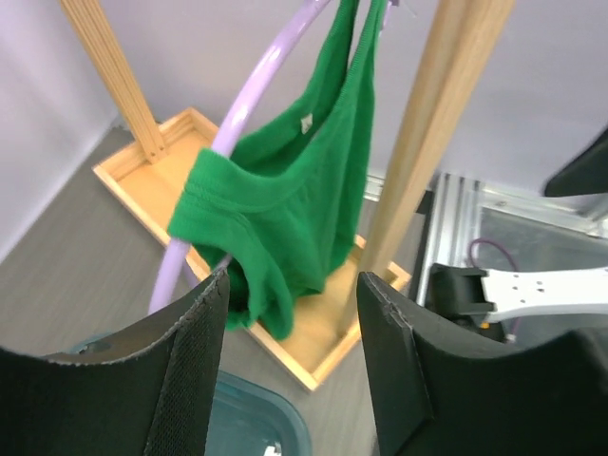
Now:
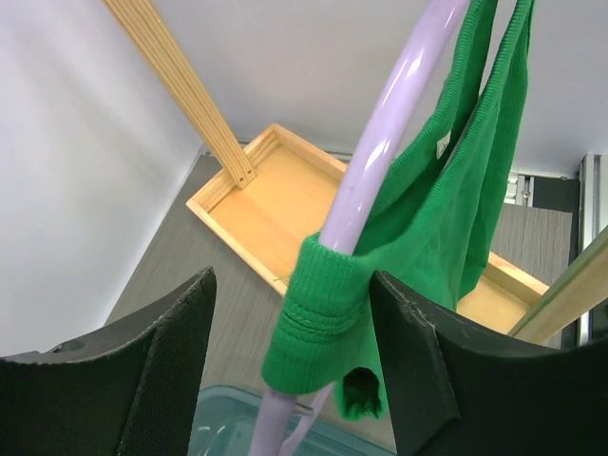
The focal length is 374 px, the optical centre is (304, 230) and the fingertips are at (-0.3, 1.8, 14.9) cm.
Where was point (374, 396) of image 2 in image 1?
[247, 307]
